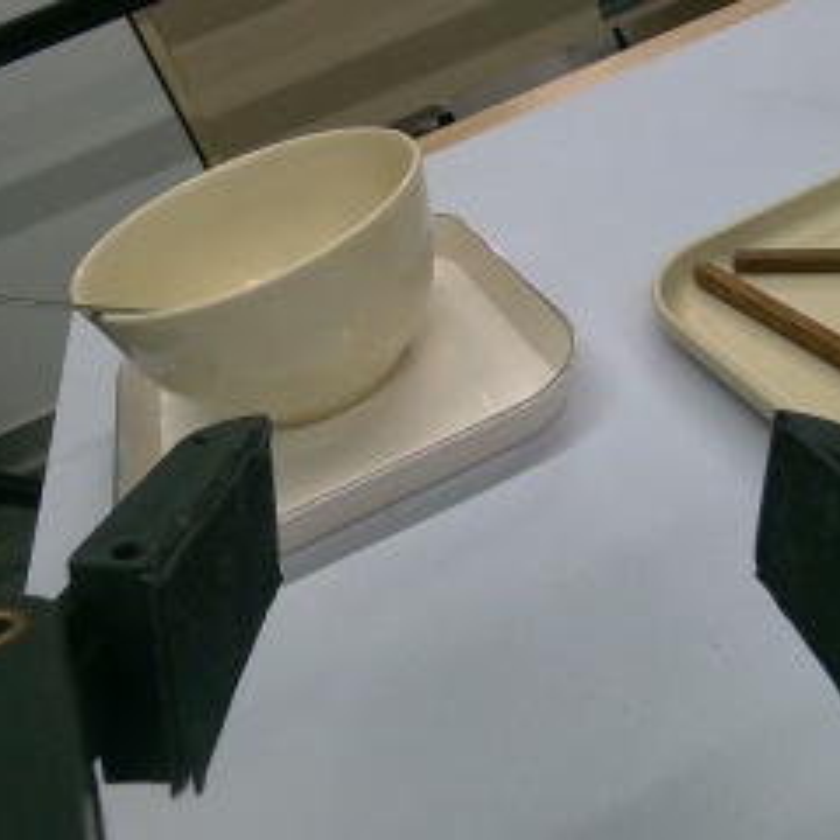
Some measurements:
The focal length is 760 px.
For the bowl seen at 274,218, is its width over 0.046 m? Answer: Yep
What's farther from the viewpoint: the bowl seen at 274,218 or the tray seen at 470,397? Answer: bowl
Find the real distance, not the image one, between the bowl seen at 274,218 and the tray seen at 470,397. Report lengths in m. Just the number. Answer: 0.116
